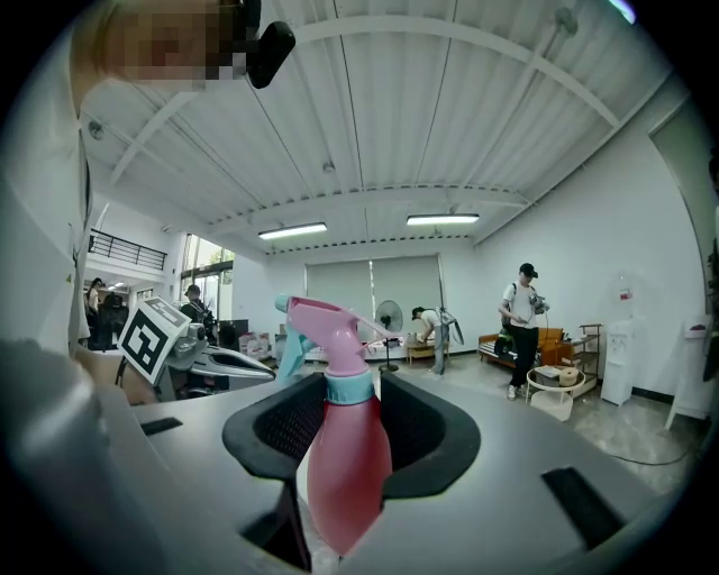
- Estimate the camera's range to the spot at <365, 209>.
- roughly 2600 millimetres
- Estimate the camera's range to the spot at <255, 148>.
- roughly 1266 millimetres
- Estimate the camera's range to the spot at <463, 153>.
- roughly 1402 millimetres
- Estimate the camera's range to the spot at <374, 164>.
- roughly 1673 millimetres
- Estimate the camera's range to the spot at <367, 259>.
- roughly 4004 millimetres
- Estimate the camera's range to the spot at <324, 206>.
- roughly 2170 millimetres
